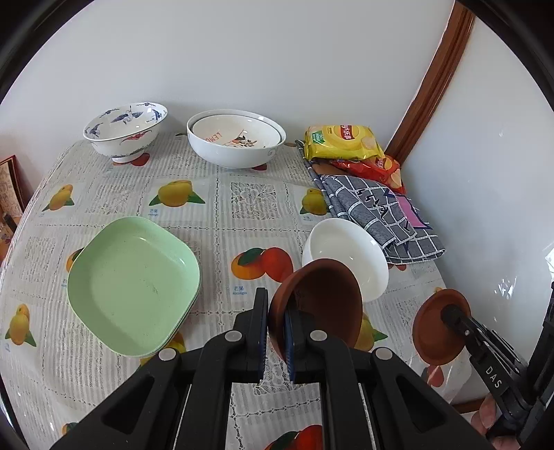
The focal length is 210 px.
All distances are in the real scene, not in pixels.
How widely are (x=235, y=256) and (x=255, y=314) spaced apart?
19.3cm

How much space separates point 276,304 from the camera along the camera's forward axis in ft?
0.331

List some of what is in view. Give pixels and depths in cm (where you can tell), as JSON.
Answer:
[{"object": "plain white bowl", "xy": [346, 253], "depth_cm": 29.7}, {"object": "folded grey checked cloth", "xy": [380, 214]}, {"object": "blue-patterned bowl", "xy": [126, 129], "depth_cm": 34.4}, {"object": "brown bowl", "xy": [322, 305], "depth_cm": 13.3}]

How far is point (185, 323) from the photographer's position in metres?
0.209

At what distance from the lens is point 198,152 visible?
0.337 metres

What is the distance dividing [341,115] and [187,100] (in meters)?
0.406

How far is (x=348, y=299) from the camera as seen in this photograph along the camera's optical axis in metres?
0.127

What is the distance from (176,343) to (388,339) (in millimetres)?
285

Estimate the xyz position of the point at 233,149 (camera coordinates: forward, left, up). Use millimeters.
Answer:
(312, 64, 146)

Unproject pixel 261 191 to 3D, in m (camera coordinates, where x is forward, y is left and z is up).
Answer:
(0.359, 0.021, 0.085)

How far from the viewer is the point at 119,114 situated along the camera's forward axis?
1.041ft

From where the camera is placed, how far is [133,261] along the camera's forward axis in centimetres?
21.4

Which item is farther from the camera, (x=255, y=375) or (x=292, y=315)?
(x=292, y=315)

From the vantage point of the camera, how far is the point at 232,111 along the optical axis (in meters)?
0.420

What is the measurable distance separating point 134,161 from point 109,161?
62 millimetres

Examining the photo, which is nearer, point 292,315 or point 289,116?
point 292,315

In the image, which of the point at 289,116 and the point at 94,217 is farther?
the point at 289,116

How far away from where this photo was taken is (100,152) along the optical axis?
0.265 metres
